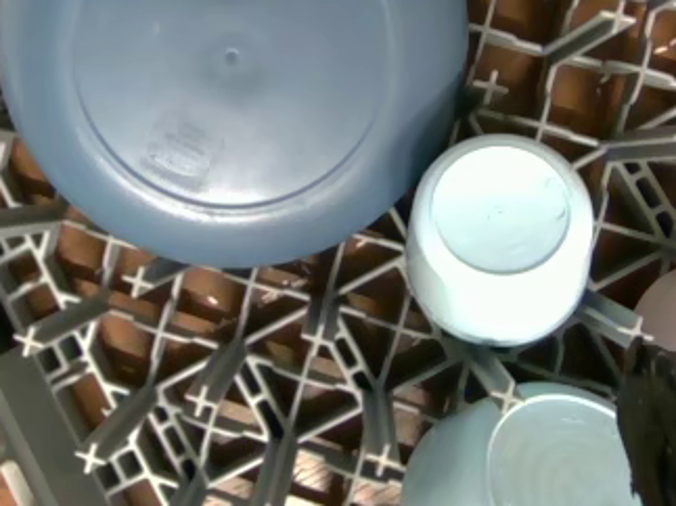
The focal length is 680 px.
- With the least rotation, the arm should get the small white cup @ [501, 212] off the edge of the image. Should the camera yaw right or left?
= left
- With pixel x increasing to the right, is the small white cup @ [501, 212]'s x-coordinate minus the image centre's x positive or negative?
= positive
